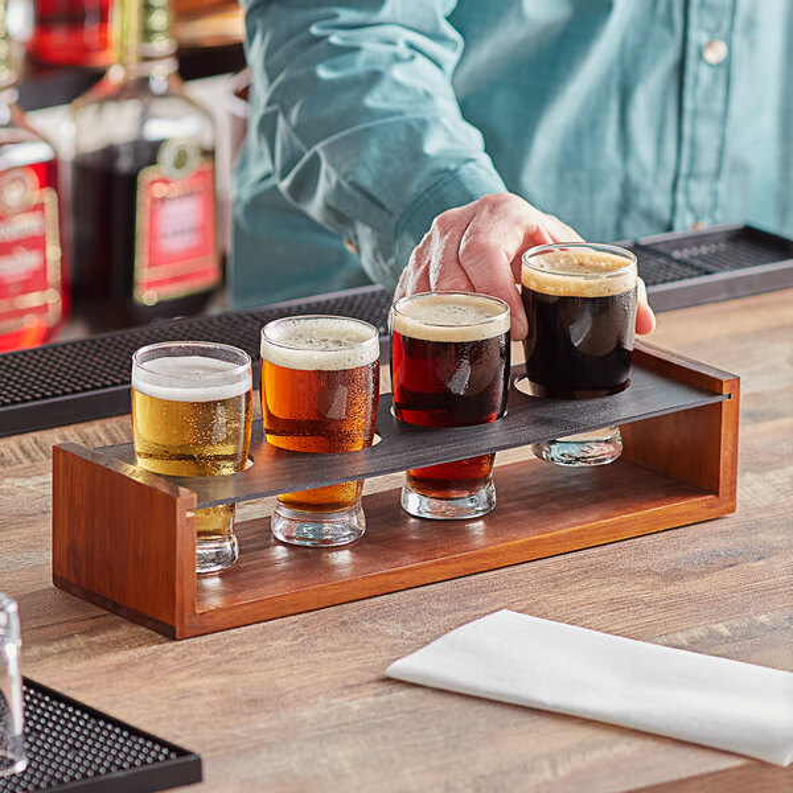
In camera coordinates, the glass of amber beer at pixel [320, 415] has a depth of 1.22 metres.
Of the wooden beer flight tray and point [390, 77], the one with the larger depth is point [390, 77].
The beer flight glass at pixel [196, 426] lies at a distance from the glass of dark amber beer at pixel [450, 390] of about 0.15 metres.
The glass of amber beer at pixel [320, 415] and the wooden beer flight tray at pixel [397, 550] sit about 0.09 metres from each other.
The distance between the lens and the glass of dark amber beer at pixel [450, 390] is 1.26 metres.
